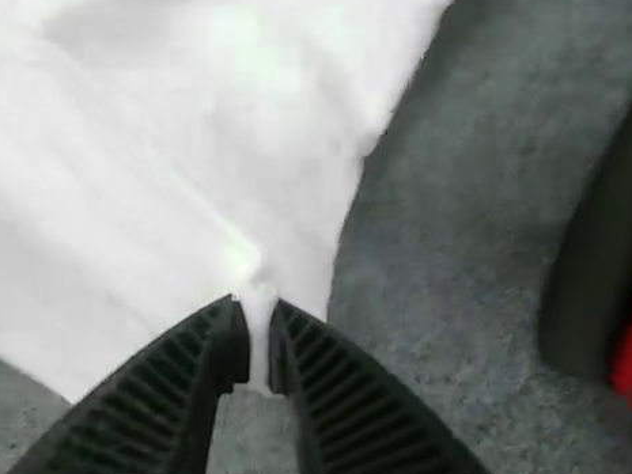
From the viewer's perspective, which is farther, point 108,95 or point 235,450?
point 235,450

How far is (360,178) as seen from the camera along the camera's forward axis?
7.32 inches

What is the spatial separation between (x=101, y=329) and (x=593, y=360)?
5.64 inches

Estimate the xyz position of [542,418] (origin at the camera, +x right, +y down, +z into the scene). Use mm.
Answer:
(76, 61, 211)

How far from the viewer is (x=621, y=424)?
21.4 cm

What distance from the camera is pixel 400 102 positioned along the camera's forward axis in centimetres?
18.4

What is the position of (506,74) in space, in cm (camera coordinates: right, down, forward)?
(5.6, -4.8, 18.4)

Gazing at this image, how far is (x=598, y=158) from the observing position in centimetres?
19.2

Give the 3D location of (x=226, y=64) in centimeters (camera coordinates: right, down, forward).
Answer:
(-2.5, -4.8, 17.2)

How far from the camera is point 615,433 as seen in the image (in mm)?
215

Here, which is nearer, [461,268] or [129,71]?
[129,71]

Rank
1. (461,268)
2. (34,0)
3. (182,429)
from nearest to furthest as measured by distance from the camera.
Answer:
1. (182,429)
2. (34,0)
3. (461,268)

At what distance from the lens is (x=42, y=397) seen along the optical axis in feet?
0.648

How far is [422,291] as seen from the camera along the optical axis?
19.8 centimetres

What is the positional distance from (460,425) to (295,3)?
0.474ft

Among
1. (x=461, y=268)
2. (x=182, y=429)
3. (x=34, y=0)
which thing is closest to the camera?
(x=182, y=429)

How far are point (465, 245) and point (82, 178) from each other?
0.386ft

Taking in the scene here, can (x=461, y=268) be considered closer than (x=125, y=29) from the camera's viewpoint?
No

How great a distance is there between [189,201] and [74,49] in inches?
2.08

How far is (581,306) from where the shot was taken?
180 millimetres

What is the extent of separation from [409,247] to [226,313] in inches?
3.44

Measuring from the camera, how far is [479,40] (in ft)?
0.596
